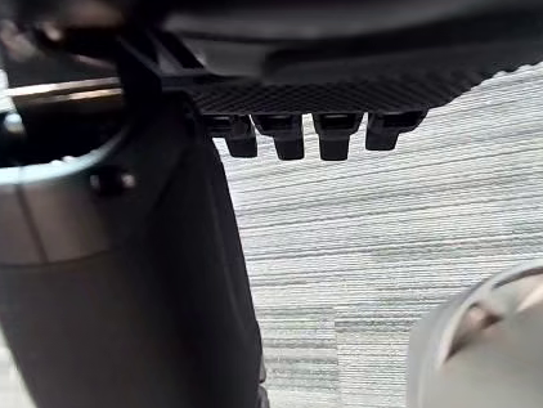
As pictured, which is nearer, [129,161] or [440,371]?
[129,161]

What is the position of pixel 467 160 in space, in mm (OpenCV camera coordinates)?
(263, -58, 504)

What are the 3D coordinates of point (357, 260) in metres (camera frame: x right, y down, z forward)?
(0.122, 0.080, 0.538)

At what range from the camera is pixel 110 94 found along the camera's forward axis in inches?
2.13

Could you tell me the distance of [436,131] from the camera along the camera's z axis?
52.6cm

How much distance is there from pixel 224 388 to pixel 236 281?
18 mm

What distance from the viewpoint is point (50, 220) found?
4.8 cm

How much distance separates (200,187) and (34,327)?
0.029 meters

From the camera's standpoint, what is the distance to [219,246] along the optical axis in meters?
0.066

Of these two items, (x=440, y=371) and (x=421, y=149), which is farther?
(x=421, y=149)

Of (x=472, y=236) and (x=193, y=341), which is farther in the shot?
(x=472, y=236)

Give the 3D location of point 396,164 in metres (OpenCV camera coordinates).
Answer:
(0.179, -0.056, 0.540)

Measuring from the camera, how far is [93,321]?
2.06 inches

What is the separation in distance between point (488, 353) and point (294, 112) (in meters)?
0.118

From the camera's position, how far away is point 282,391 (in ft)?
1.800

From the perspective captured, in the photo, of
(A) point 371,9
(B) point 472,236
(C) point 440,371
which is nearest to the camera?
(A) point 371,9

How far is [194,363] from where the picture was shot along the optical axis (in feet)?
0.201

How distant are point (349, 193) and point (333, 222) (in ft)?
0.154

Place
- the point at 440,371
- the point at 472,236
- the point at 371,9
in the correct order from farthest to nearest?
the point at 472,236, the point at 440,371, the point at 371,9

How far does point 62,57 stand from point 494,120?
1.833ft

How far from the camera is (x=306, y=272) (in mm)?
562

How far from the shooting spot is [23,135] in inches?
2.23

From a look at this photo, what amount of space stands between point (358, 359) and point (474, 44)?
52.7 cm
